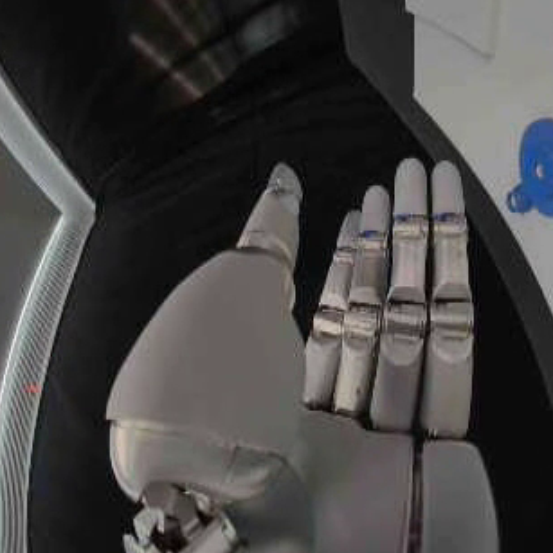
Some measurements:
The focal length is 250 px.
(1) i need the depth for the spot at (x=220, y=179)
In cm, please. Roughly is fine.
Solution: roughly 119 centimetres
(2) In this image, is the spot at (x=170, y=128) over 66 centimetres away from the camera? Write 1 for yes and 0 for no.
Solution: 1
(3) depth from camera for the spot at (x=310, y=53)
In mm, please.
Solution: roughly 1075 millimetres
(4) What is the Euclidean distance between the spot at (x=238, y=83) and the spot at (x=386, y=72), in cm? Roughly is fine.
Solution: roughly 105 centimetres
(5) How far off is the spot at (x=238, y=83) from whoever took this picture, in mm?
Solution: roughly 1197 millimetres
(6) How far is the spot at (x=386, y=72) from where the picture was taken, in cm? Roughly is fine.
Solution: roughly 40 centimetres
